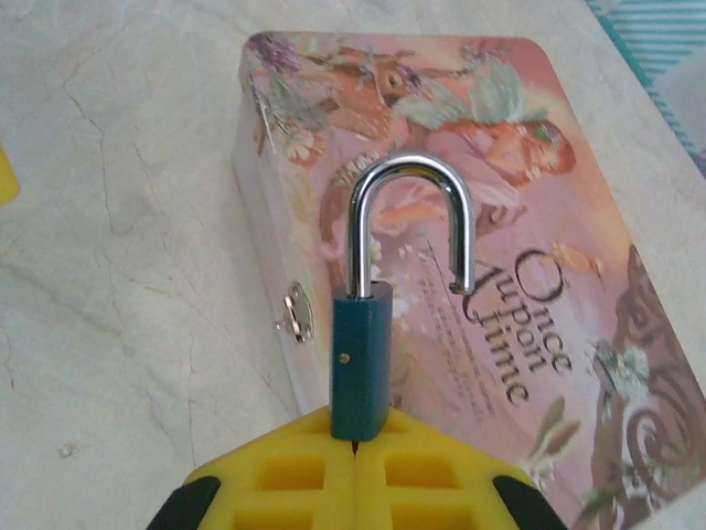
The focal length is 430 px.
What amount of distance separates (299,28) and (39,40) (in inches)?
6.28

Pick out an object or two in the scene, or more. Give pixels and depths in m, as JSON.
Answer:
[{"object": "padlock", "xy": [363, 353], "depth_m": 0.073}]

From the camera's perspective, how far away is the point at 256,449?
73mm

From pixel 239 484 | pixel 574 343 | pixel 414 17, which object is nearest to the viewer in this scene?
pixel 239 484

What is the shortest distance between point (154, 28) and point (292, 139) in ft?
0.548

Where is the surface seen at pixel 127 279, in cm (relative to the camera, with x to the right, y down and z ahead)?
(-11.3, 0.7, 22.1)

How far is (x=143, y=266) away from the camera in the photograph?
0.226 m

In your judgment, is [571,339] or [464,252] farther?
[571,339]

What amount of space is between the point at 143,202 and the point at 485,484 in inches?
8.96

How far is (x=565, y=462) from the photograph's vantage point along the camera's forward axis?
0.571ft

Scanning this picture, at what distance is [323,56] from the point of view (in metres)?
0.194

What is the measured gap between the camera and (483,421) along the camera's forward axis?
0.552 feet

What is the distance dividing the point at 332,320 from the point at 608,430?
0.172 metres

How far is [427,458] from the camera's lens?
7.1 cm

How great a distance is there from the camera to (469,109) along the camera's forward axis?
214 millimetres

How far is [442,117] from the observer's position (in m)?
0.207

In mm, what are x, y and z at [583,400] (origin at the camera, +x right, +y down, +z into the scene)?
(102, 58, 186)

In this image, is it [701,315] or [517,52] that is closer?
[517,52]
